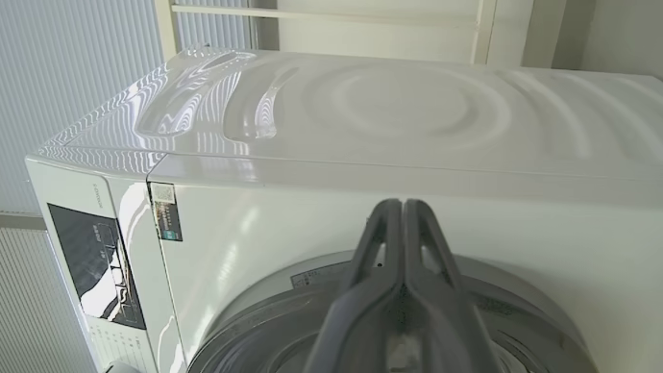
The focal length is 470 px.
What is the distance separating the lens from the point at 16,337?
1.646 m

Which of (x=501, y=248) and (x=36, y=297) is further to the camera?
(x=36, y=297)

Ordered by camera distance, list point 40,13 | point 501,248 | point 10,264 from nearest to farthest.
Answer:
point 501,248
point 40,13
point 10,264

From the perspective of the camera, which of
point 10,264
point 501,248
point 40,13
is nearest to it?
point 501,248

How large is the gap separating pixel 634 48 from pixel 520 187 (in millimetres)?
532

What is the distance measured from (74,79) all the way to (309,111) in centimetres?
89.0

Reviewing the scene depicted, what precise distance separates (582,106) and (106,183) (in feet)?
1.555

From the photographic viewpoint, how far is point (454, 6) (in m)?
0.951

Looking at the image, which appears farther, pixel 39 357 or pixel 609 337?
pixel 39 357

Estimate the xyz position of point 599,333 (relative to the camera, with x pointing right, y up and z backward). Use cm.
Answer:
(25.9, -14.2, -44.5)

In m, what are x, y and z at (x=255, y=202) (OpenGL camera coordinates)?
(-0.062, -0.012, -0.413)

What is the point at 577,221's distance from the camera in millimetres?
381

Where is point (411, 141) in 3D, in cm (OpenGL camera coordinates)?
(7.8, 4.3, -44.7)

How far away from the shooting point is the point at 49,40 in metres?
1.110

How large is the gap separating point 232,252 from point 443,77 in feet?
1.019

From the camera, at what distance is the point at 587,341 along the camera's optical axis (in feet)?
1.488

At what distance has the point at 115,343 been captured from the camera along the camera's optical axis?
0.563 m

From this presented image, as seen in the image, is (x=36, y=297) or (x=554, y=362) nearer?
(x=554, y=362)

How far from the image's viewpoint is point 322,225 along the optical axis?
424 millimetres

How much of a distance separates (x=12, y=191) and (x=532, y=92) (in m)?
1.362

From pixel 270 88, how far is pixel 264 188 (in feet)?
0.569

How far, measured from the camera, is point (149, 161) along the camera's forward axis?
434mm

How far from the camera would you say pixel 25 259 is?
1.462m
